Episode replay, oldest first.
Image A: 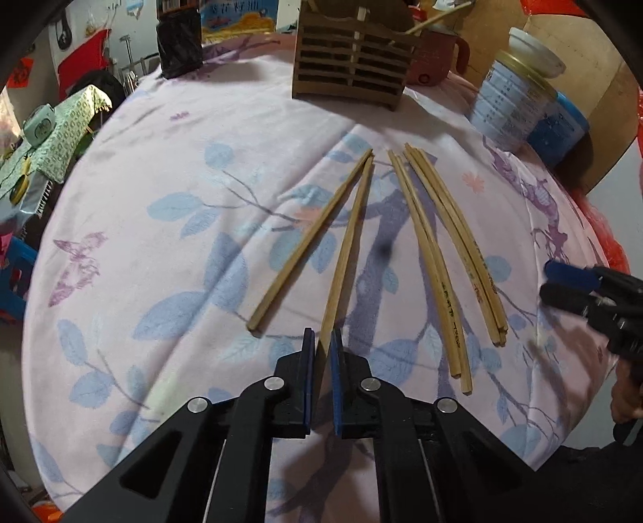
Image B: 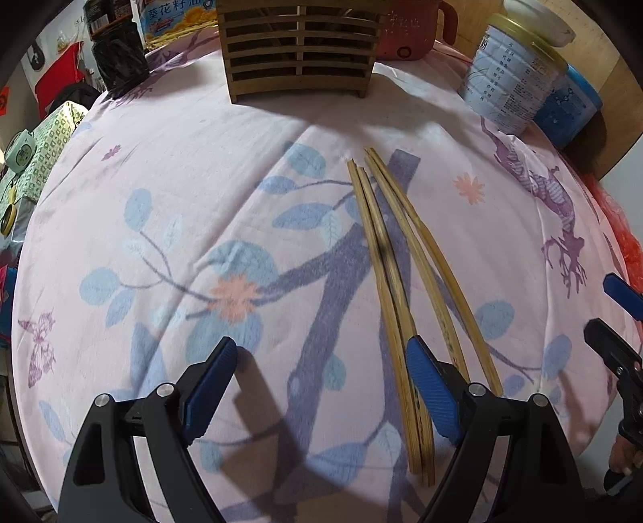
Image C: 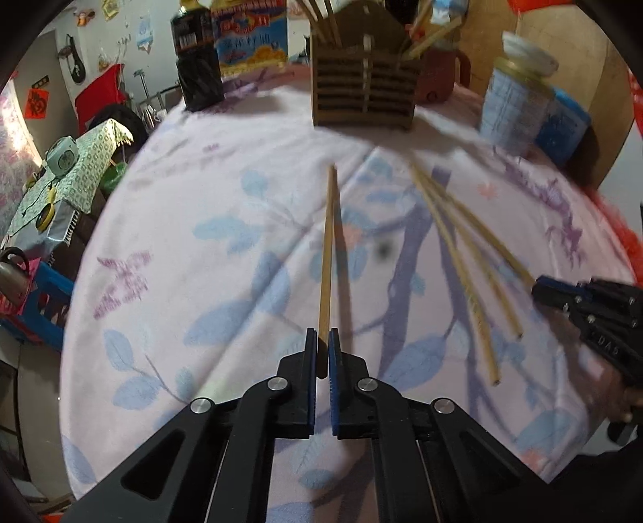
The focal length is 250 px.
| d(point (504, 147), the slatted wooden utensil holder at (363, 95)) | 279mm |
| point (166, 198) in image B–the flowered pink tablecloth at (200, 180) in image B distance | 29mm |
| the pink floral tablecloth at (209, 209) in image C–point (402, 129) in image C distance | 284mm |
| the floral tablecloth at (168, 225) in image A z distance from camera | 149mm |
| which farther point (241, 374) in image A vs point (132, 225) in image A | Point (132, 225) in image A |
